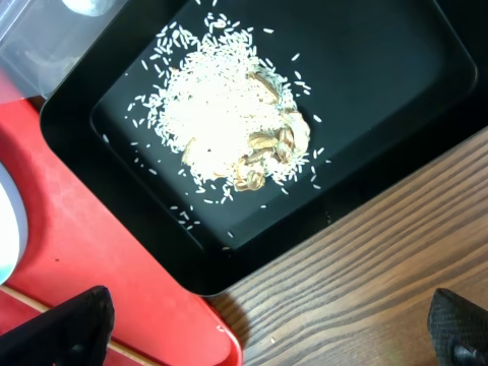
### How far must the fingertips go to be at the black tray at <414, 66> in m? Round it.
The gap is 0.19 m.

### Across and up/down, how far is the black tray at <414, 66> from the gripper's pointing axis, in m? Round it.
Shift 0.09 m right and 0.05 m up.

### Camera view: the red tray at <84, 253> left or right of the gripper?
My answer: left.

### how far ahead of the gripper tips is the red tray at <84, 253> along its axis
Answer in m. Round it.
0.19 m forward.

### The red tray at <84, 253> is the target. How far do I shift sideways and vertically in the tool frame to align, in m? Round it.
It's 0.18 m left and 0.12 m down in the gripper's frame.

